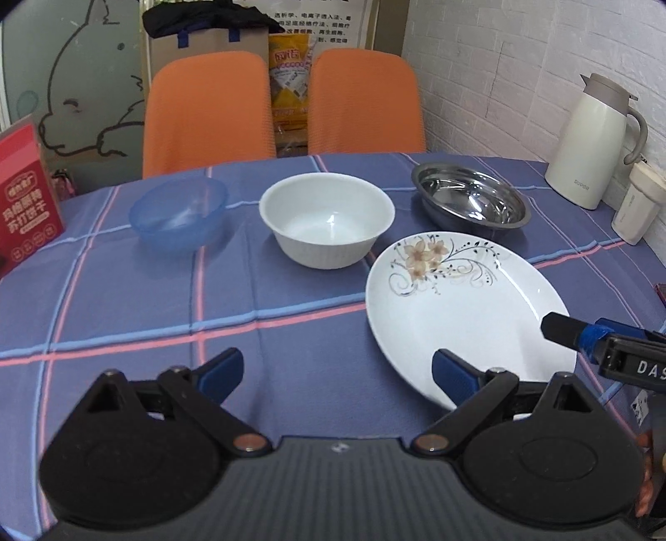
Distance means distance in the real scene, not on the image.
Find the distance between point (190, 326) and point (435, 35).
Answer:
Around 121.4cm.
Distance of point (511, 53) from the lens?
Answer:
Around 58.7cm.
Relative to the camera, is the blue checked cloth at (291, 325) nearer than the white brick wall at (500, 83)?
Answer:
Yes.
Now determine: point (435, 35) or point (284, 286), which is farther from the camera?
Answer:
Point (435, 35).
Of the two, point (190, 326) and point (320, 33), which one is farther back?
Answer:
Point (320, 33).
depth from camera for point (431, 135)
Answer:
Around 105.4cm.
